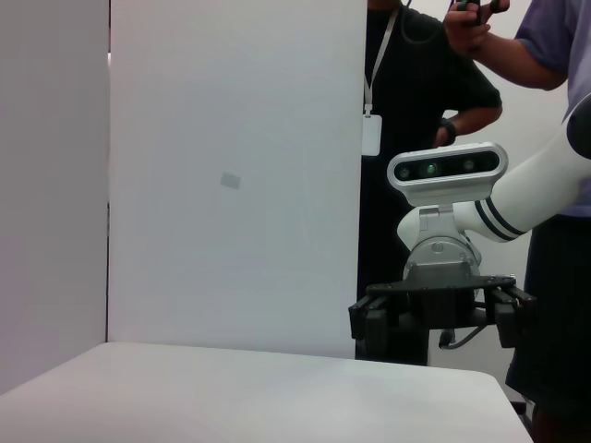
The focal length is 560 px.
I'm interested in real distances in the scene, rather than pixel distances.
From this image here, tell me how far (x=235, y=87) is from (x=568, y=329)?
0.665 metres

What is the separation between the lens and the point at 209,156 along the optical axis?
0.868 meters

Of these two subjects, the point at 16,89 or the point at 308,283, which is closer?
the point at 16,89

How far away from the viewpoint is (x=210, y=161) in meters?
0.869

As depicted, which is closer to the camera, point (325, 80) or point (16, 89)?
point (16, 89)

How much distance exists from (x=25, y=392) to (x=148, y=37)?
52.4 centimetres

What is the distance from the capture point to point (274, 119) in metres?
0.853

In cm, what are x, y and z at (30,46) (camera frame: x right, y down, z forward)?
(-30.7, -21.2, 67.6)

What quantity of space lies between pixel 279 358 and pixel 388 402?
0.207 m

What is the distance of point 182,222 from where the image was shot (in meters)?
0.883

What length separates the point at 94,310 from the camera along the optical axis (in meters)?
0.873

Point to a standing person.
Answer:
(416,111)

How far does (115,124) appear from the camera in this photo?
0.873 metres

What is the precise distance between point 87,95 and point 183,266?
28.9 cm

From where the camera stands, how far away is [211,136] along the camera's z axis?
0.864m

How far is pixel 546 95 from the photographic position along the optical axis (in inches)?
75.93

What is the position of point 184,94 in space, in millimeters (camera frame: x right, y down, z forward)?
(-160, -198, 859)
